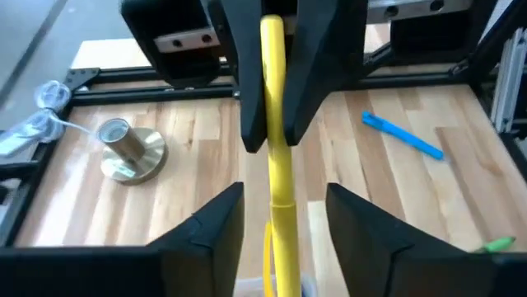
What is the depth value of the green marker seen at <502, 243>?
0.333 m
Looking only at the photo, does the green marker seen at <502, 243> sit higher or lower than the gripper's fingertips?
lower
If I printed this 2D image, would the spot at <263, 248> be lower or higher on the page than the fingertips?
lower
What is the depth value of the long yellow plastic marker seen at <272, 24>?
0.103 m
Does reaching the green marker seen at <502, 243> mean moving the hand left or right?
right
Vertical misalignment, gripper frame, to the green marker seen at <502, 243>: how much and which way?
0.168 m down
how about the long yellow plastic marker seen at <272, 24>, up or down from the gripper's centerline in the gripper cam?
up
